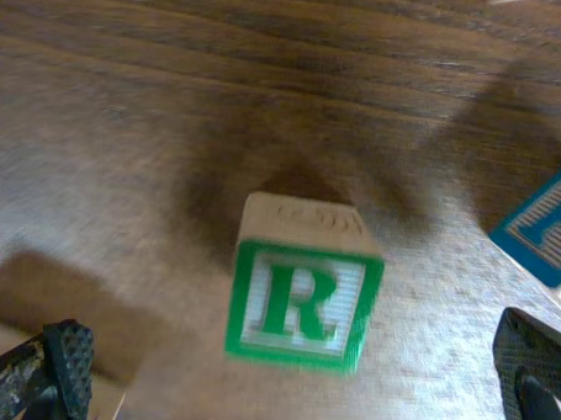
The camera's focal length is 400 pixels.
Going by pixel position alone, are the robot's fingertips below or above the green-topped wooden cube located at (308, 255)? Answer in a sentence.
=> The robot's fingertips appear below the green-topped wooden cube located at (308, 255) in the image.
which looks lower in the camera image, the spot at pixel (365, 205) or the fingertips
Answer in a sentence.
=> The fingertips are lower in the camera image.
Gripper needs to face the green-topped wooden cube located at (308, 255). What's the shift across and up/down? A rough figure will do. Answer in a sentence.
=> Go 1 cm to the right and 3 cm up.
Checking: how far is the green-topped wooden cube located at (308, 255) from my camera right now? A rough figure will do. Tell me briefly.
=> About 8 cm from the camera.
